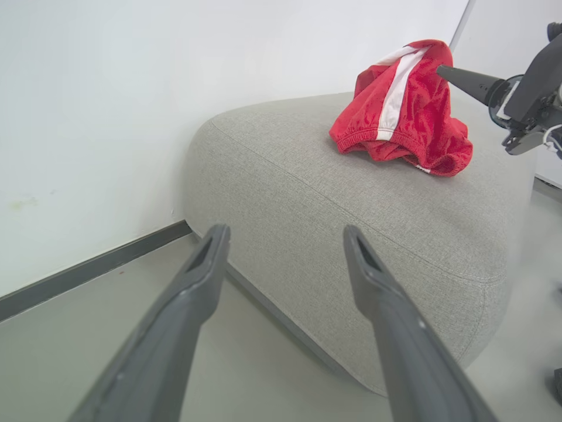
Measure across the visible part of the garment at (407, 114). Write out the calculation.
Physical size ~ 17.2 cm
Endpoints: (329, 133), (450, 105)
Size in the image = sqrt((450 - 329)**2 + (133 - 105)**2) = 124 px
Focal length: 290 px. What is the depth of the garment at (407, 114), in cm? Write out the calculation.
Depth = focal length * physical size / size in the image = 290 * 17.2 / 124 = 40.2 cm
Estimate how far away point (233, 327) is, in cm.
55.7
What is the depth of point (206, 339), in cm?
52.7
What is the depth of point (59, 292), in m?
0.526
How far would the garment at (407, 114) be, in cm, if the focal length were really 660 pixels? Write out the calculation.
Depth = focal length * physical size / size in the image = 660 * 17.2 / 124 = 91.5 cm
